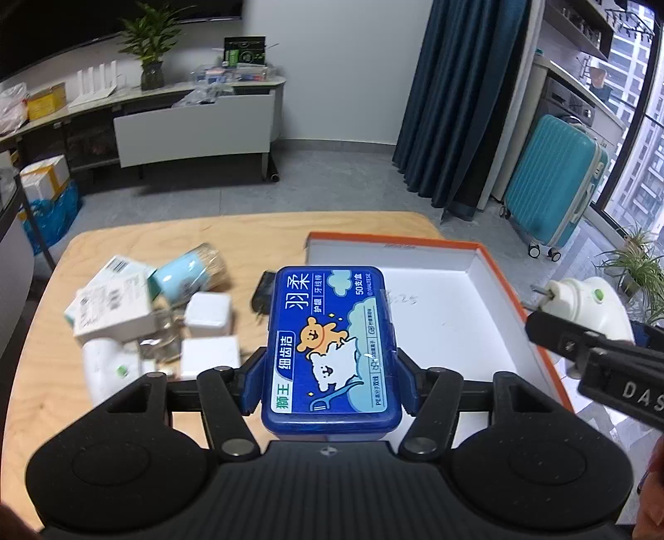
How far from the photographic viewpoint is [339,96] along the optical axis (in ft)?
4.682

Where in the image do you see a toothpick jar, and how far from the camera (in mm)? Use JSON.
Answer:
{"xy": [195, 270], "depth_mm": 288}

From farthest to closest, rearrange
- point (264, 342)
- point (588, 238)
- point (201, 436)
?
point (588, 238) → point (264, 342) → point (201, 436)

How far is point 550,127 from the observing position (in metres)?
1.011

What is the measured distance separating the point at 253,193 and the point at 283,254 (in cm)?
95.4

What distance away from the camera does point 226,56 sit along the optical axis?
105.9cm

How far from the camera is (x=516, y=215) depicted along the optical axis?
1.324 meters

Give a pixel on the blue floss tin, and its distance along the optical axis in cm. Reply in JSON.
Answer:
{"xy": [332, 345], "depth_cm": 13.5}

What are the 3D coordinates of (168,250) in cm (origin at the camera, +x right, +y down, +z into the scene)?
(-21.0, -4.5, 36.2)

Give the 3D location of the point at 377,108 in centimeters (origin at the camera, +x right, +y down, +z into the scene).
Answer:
(25.7, -98.4, 151.5)

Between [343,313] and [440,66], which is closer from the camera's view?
[343,313]

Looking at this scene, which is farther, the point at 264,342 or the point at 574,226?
the point at 574,226

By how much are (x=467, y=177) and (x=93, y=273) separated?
4.277 feet

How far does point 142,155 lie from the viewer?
94.0cm

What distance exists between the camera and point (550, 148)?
1.029 metres

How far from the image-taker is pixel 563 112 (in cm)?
113.1

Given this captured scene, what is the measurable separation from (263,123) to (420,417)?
1.167 metres

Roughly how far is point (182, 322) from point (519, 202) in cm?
154.6

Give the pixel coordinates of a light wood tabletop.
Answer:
(50, 374)

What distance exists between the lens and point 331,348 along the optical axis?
0.134 meters
